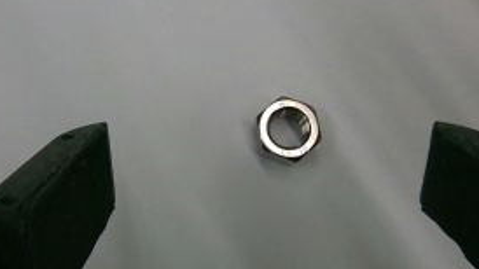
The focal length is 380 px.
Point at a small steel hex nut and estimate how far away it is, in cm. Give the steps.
Location: (289, 109)
Opposite edges: (289, 98), (289, 161)
Apparent size = 161 - 98 = 63 px
True size ≈ 2.2 cm
Distance = focal length × true size / apparent size = 380 × 2.2 / 63 = 13.3 cm
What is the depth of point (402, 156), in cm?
13.9
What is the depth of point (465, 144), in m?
0.083
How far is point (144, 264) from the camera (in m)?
0.129
